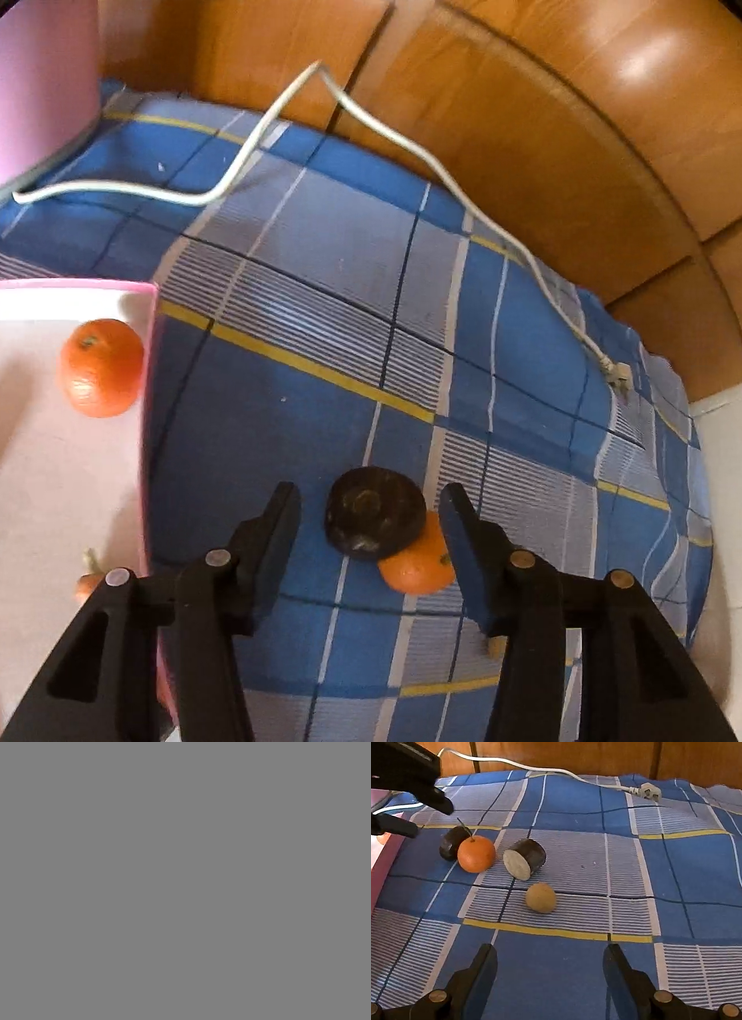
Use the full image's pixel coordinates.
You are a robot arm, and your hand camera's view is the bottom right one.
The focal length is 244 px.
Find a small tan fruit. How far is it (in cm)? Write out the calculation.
Position in the image: (539, 897)
Edge pixels: (524, 897), (556, 897)
Size in pixels = 556 − 524 = 32 px
Physical size ≈ 2.7 cm
Distance = focal length × physical size ÷ size in pixels = 244 × 2.7 ÷ 32 = 20.6 cm
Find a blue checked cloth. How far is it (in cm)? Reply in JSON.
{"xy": [693, 884], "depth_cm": 22.7}
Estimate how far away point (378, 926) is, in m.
0.195
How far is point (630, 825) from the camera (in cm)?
30.3
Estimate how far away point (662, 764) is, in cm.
42.3
